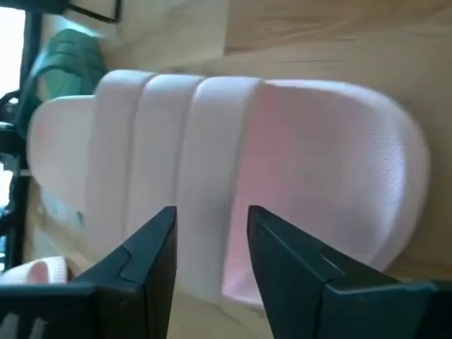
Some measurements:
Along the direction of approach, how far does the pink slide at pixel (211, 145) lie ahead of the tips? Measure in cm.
1.3 cm
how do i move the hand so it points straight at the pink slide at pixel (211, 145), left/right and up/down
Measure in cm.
Left: 0.1 cm, then up: 2.3 cm
